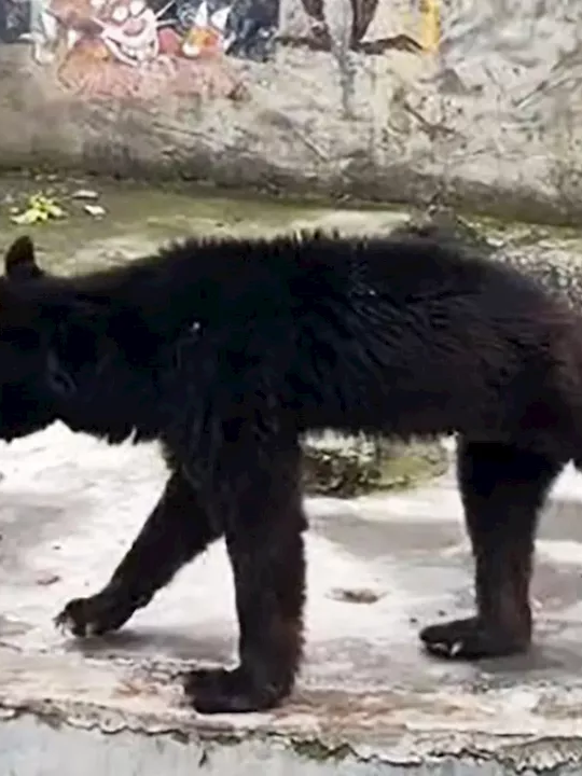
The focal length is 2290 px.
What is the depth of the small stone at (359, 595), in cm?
450.4
